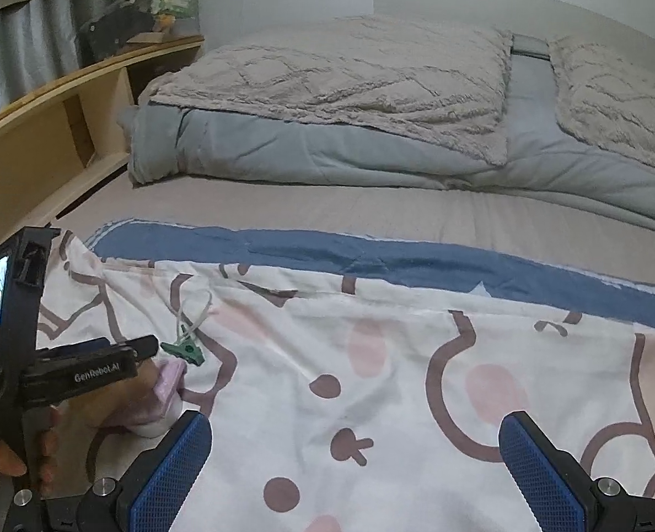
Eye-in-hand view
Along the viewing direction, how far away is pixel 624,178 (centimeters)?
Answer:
Approx. 38.8 cm.
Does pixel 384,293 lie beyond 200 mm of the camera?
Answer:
Yep.
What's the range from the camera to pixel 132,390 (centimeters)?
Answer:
Approx. 22.4 cm.
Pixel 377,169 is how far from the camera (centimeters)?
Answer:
Approx. 52.4 cm.
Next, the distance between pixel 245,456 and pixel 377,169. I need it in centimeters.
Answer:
Approx. 45.0 cm.
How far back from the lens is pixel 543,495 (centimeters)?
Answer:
Approx. 6.0 cm.
